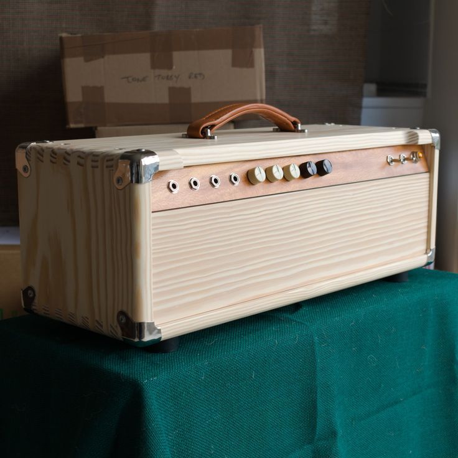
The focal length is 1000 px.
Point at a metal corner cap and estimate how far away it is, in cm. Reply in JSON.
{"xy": [138, 330], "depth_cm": 112.5}
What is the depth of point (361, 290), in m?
1.42
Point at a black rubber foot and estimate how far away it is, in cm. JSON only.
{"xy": [164, 346], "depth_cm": 117.8}
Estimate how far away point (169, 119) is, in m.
1.68
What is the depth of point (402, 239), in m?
1.44
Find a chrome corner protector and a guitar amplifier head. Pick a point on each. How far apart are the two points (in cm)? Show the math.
Chrome corner protector: pixel (135, 167), depth ≈ 110.2 cm
Guitar amplifier head: pixel (218, 219), depth ≈ 119.9 cm
Offset across the image ≈ 10.6 cm
Depth offset = 119.9 − 110.2 = 9.7 cm
Straight-line distance = √(offset across the image² + depth offset²) = √(10.6² + 9.7²) = 14.4 cm
